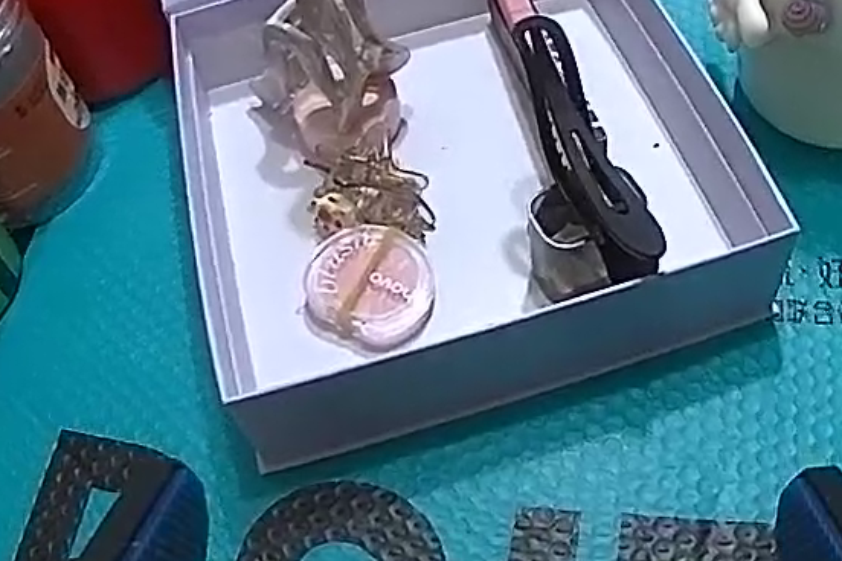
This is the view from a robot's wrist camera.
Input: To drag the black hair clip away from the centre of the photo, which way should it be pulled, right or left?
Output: right
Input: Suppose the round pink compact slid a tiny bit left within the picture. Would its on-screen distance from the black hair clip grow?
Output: yes
